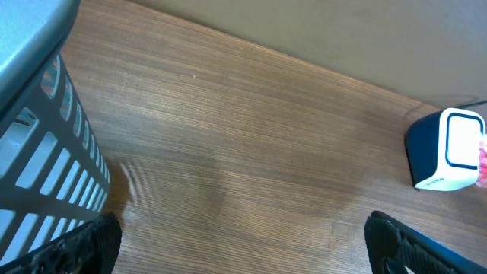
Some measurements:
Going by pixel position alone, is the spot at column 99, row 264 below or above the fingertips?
below

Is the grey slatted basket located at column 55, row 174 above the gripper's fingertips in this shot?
yes

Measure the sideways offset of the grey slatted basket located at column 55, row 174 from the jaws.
11.0 centimeters left

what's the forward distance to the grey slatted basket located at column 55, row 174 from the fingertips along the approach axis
about 4.7 centimeters

